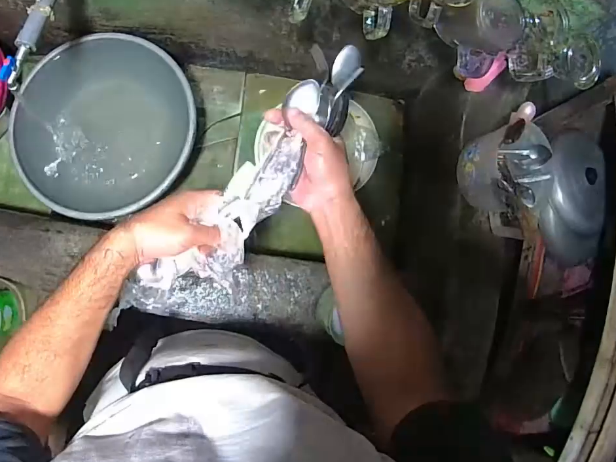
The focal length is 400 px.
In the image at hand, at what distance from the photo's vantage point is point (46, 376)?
0.308 meters

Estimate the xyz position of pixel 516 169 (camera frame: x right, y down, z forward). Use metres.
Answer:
(0.386, -0.094, 0.650)

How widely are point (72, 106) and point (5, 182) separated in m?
0.330

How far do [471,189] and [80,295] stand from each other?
24.50 inches

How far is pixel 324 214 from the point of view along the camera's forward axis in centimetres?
46.4

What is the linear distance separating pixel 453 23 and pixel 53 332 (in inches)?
22.91

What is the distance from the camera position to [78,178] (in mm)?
662

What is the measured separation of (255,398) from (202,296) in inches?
14.35

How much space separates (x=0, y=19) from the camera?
0.561 metres

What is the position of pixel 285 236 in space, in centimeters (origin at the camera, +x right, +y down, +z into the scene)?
(-5.3, 1.2, 96.1)

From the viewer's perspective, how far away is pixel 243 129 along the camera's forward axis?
0.876 metres

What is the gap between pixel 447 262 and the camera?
2.496 feet

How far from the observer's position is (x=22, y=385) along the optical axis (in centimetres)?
28.9

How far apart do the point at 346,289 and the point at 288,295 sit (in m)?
0.269

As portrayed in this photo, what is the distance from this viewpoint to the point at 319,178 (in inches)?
18.10

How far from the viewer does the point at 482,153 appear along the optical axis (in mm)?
649

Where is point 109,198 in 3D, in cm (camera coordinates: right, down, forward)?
(-36.9, -5.9, 68.7)
